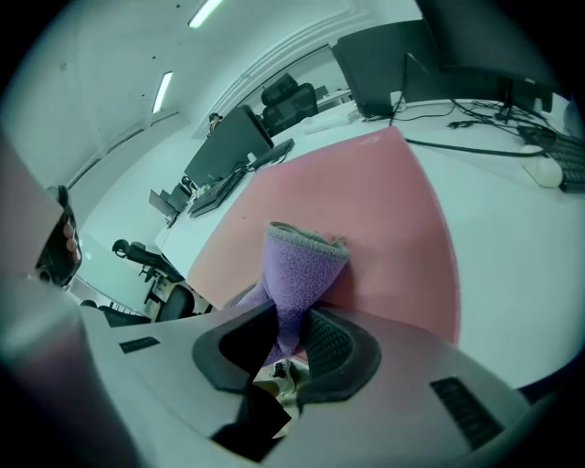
### Which lies at a shorter distance from the camera: the point at (275, 191) or the point at (378, 247)?
Of the two, the point at (275, 191) and the point at (378, 247), the one nearest the camera is the point at (378, 247).

### Is the point at (183, 219) at a shallower depth than the point at (283, 295)?
No.

### Give an estimate of the distance between the point at (378, 247) and the point at (183, 219). Use centimeters.
In the real scene, the point at (378, 247) and the point at (183, 219) are separated by 124.0 cm, point to point.

### Depth-wise, the point at (405, 174) or the point at (176, 155): which comes first?
Of the point at (405, 174) and the point at (176, 155), the shallower in depth is the point at (405, 174).

### From where this photo was taken, how far away is the point at (180, 164)? Use centimeters.
From the lens, the point at (180, 164) is about 320.4 cm away.

### Based on this photo, what's the distance between the point at (176, 155) and the point at (275, 191)? Use centimeters.
Taking depth into account, the point at (176, 155) and the point at (275, 191) are 487.0 cm apart.

